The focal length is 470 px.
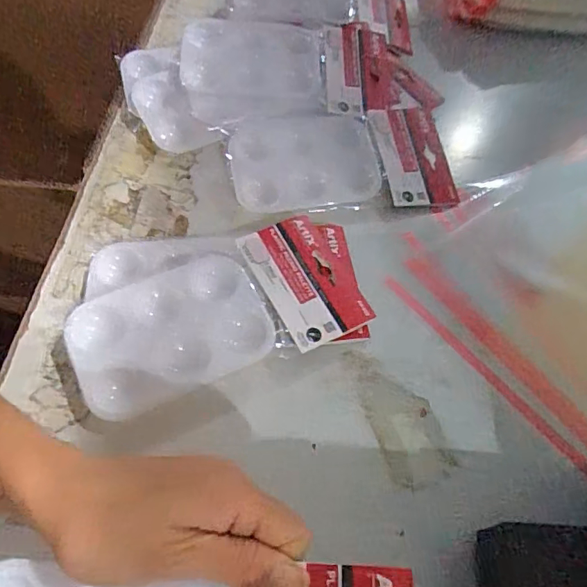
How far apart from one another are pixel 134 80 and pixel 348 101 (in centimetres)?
20.4

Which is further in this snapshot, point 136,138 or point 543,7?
point 543,7

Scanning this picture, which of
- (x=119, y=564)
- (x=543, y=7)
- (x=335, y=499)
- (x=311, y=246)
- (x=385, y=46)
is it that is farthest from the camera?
(x=543, y=7)

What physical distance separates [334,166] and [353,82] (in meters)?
0.09

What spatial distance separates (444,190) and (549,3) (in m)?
0.28

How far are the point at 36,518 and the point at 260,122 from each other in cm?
33.5

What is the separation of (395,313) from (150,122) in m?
0.28

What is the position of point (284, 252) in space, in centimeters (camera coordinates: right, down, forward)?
(-0.7, -3.0, 35.0)

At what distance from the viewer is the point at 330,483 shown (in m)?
0.29

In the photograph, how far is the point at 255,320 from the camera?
31.9cm

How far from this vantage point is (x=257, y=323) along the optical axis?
31.8 cm

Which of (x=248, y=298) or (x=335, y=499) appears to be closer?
(x=335, y=499)

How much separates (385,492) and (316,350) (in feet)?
0.32

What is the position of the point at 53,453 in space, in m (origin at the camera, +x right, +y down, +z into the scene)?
(-0.102, 0.068, 0.202)

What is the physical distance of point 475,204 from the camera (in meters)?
0.41

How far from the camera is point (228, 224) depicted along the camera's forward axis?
38.9 centimetres

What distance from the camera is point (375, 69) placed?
0.44 metres

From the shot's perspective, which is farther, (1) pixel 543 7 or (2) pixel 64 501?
(1) pixel 543 7

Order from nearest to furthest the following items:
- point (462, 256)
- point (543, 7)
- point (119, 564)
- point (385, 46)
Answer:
point (119, 564), point (462, 256), point (385, 46), point (543, 7)

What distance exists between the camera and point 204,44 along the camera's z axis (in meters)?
0.42

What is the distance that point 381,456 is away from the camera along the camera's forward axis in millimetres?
300

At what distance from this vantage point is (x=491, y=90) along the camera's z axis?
1.854ft

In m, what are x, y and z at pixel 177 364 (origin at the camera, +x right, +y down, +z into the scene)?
(-0.073, 0.045, 0.300)
